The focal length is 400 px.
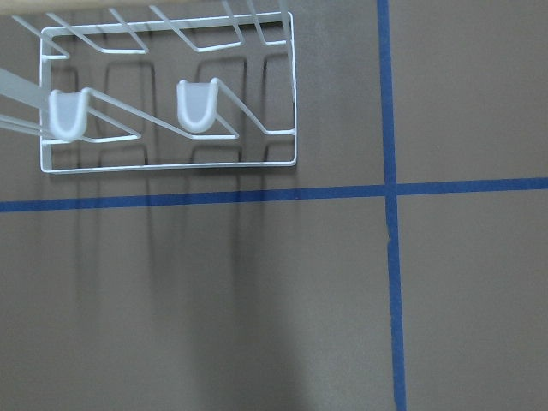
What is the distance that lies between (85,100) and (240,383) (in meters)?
0.263

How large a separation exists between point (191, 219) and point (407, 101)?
0.216 metres

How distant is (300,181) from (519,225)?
188mm

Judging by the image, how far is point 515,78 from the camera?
0.338 meters

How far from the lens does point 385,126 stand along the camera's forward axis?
1.131ft

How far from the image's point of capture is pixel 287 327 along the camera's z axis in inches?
13.62

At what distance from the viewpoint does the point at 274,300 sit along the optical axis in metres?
0.348

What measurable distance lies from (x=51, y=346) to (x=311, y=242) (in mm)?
255

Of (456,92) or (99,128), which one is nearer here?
(456,92)

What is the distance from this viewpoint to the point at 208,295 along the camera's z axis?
1.155 feet

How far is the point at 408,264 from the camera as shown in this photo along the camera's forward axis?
1.115 feet

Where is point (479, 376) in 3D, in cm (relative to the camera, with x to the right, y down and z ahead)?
(17.2, 14.5, 33.2)

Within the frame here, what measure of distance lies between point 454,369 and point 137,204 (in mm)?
311

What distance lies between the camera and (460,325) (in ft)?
1.098

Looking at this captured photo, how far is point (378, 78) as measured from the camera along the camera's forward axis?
1.138 ft

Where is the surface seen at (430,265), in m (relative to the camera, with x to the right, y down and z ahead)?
(0.133, 0.052, 0.338)

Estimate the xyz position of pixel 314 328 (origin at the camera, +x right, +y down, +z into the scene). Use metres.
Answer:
(0.034, 0.108, 0.344)

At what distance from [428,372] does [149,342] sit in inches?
9.61

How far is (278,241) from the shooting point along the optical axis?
349 millimetres
